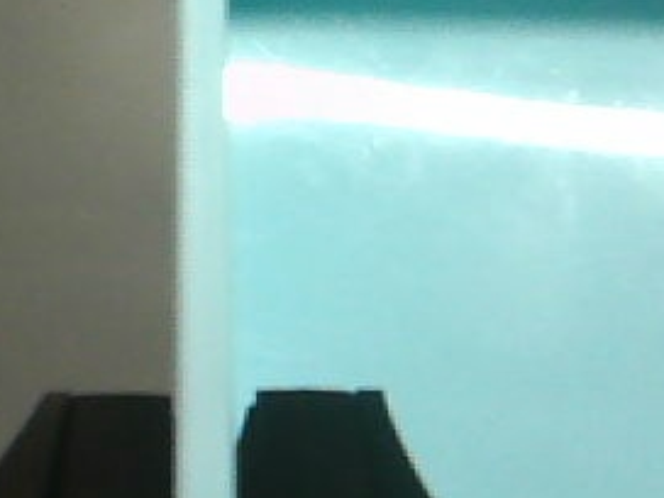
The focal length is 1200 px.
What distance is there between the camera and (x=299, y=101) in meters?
0.227

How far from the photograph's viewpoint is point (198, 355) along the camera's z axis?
97 mm

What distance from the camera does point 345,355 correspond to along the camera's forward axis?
0.687ft

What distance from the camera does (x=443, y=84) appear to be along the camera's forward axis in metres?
0.232

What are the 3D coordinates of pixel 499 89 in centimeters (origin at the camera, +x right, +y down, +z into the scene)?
(3.2, -3.1, 23.4)

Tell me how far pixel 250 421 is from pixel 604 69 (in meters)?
0.159

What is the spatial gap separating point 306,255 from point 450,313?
0.026 metres

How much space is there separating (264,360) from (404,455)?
0.365 feet

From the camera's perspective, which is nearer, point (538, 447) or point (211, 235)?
point (211, 235)

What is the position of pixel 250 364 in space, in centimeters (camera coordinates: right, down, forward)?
(-1.4, 2.0, 21.3)

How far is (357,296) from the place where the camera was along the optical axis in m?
0.210

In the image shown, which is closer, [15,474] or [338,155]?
[15,474]

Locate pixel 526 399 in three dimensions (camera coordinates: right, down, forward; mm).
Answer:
(31, 24, 208)

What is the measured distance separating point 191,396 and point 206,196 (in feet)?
0.073

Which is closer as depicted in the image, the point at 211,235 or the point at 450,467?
the point at 211,235

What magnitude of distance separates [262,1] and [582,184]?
0.259 ft

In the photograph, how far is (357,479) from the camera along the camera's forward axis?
98mm

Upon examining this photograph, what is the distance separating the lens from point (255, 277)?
0.214 metres

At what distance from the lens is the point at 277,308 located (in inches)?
8.31

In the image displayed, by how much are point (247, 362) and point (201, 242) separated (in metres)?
0.108

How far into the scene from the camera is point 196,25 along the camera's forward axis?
114 mm
